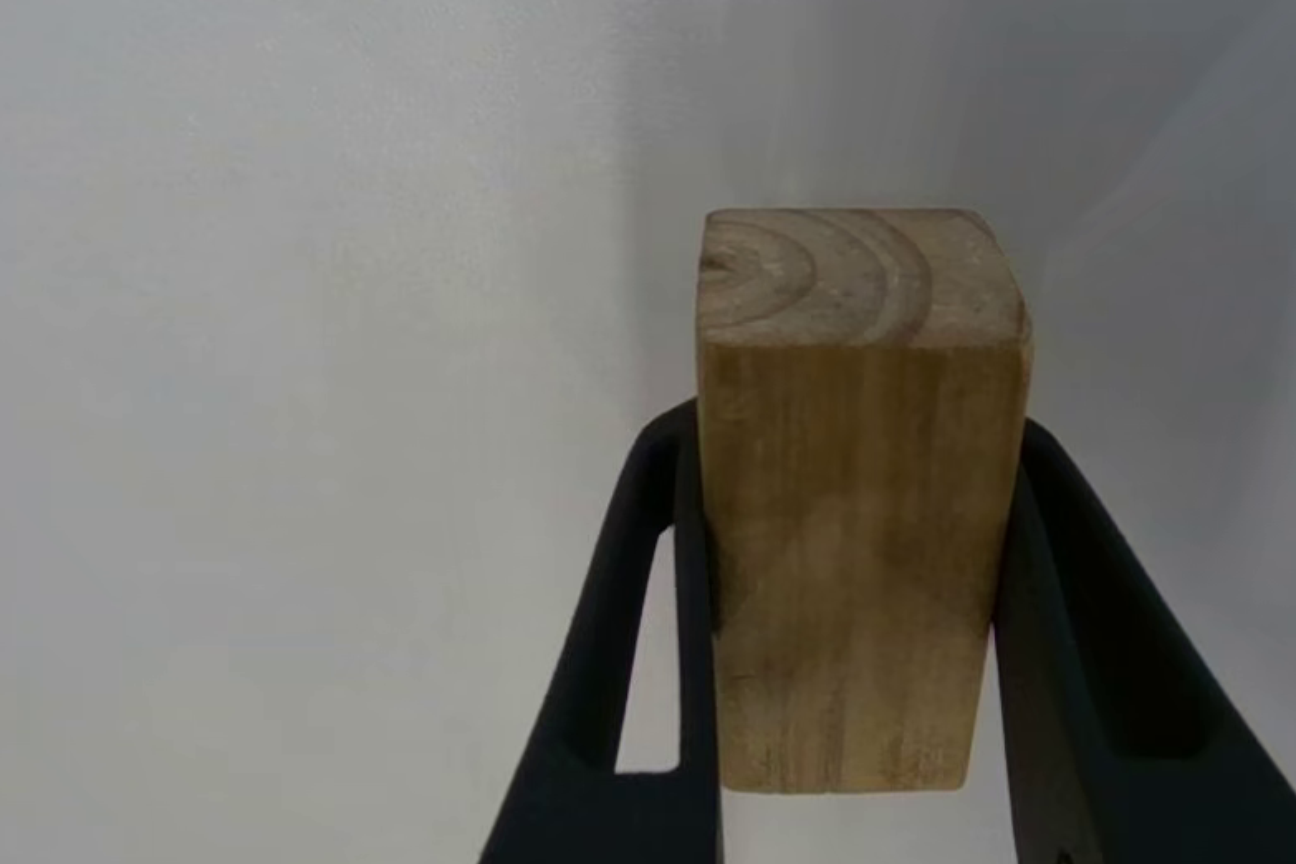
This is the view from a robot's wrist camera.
How long would the arched building block at pixel column 859, row 502 be if I held it up to a ruler? -> 65 mm
width of the arched building block at pixel column 859, row 502? -> 29 mm
What's the distance to the arched building block at pixel column 859, row 502 from the camera position? -> 102 mm
